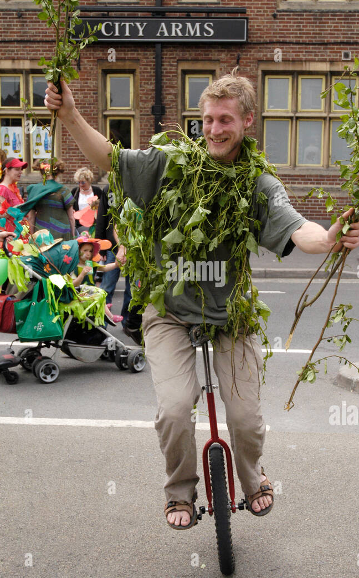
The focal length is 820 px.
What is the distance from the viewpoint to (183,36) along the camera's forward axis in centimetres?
1753

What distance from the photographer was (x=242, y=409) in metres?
3.79

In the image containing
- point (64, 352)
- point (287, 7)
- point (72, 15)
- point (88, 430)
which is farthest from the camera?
point (287, 7)

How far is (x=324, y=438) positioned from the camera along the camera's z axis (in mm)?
5724

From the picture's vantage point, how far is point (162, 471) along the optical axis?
16.7ft

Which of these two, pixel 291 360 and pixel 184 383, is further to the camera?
pixel 291 360

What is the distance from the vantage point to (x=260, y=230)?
3.72 meters

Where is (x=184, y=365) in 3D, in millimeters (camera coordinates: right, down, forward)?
(25, 358, 3815)

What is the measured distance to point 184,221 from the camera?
3697mm

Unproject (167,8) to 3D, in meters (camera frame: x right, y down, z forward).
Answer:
(-0.26, -5.96, 17.45)

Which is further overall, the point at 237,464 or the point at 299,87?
the point at 299,87

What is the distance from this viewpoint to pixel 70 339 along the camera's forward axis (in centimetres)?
781

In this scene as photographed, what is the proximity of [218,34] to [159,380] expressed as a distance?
1490cm

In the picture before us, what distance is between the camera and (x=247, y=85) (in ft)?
12.3

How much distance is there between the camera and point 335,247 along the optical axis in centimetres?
327

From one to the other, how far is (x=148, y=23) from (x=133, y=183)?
1473cm

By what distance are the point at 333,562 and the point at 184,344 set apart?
4.19 ft

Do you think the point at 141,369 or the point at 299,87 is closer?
the point at 141,369

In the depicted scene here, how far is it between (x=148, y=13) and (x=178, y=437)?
606 inches

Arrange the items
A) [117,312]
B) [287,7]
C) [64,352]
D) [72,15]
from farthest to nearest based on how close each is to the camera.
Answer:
[287,7]
[117,312]
[64,352]
[72,15]

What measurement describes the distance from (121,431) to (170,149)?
2.75 m

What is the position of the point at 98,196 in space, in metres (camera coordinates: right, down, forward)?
(-1.10, -1.26, 11.20)

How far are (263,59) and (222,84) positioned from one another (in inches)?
577
